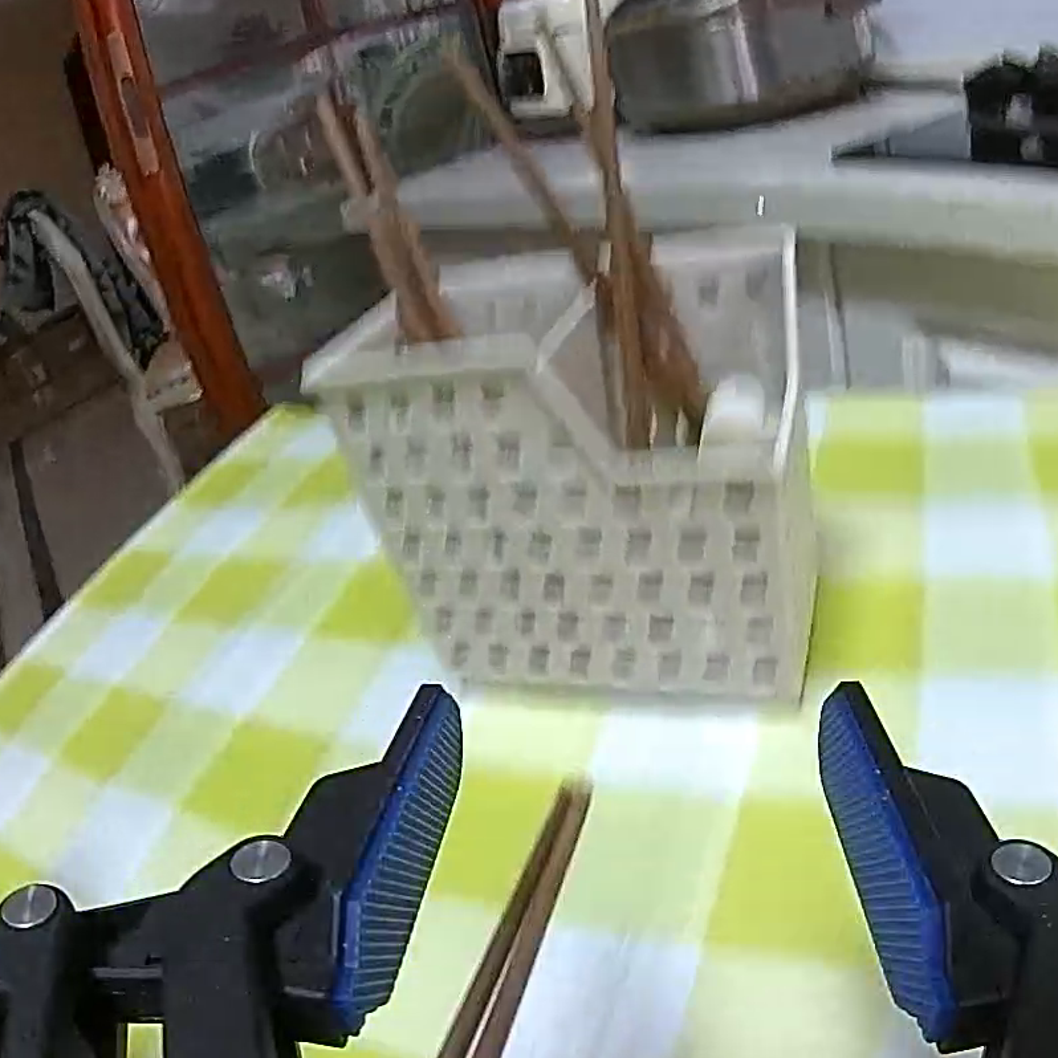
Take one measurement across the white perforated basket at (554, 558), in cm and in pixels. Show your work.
True size ≈ 16.2 cm
Opposite edges: (544, 253), (576, 687)
Size in the image = √((576 - 544)² + (687 - 253)²) = 435 px
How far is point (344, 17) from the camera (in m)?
1.135
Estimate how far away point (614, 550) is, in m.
0.258
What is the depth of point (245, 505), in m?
0.521
